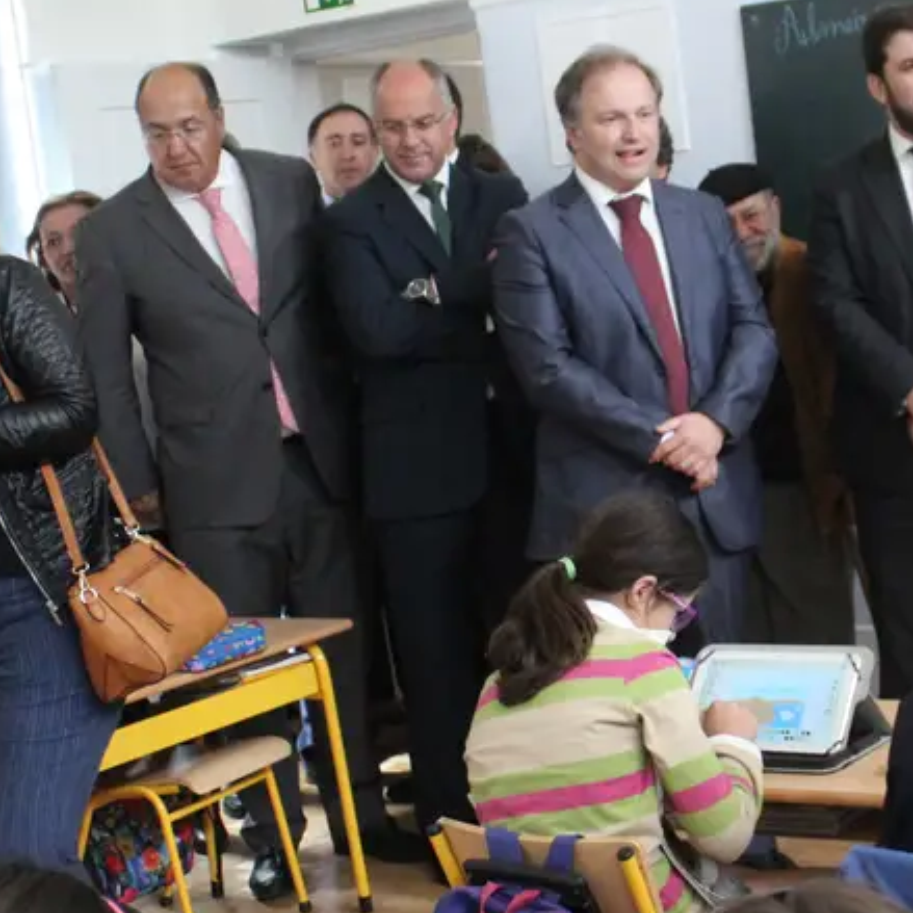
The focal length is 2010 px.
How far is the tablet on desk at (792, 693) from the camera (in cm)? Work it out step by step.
Opposite edges: (692, 690), (870, 696)
True size ≈ 26.6 cm
Size in the image = √((870 - 692)² + (696 - 690)²) = 178 px
Depth = focal length × true size / size in the image = 2010 × 26.6 / 178 = 300.4 cm
